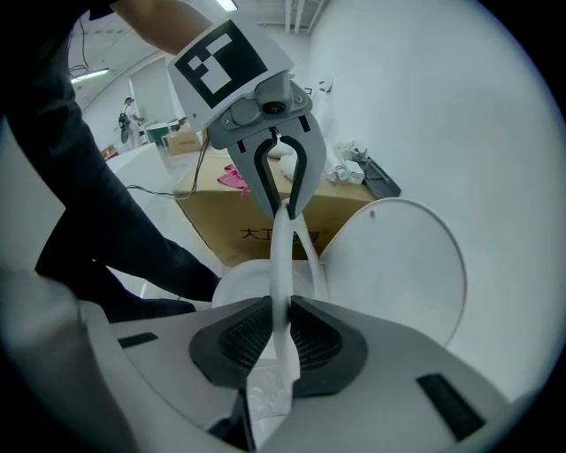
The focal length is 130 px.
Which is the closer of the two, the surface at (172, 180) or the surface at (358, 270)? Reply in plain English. The surface at (358, 270), by the look of it.
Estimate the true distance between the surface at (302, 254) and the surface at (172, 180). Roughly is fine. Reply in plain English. About 219 cm apart.
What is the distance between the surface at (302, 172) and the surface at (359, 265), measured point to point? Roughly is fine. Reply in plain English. Just about 29 cm.
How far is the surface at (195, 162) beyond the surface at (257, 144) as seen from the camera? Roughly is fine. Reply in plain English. Around 178 cm deeper.
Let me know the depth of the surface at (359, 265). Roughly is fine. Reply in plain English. The camera is 31 cm from the surface at (359, 265).
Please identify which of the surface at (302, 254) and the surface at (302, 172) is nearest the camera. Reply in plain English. The surface at (302, 172) is the nearer one.
